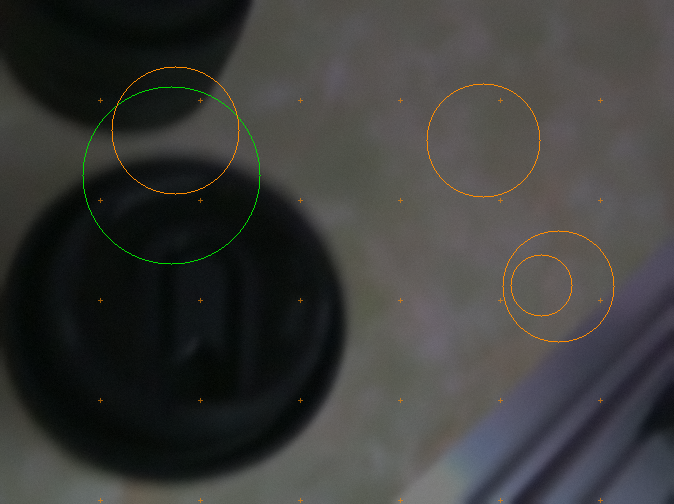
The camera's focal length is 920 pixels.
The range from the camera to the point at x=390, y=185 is four hundred eleven millimetres.
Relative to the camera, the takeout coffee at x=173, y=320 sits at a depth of two hundred thirty-two millimetres.
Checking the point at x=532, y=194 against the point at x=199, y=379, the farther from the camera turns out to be the point at x=532, y=194.
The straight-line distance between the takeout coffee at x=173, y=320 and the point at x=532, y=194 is two hundred fifty millimetres.
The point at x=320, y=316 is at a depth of two hundred forty-eight millimetres.
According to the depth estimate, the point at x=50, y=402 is two hundred twenty-eight millimetres from the camera.
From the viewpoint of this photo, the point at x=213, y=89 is three hundred eighty-seven millimetres away.
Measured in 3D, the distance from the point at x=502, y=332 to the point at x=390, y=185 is eighty-two millimetres.
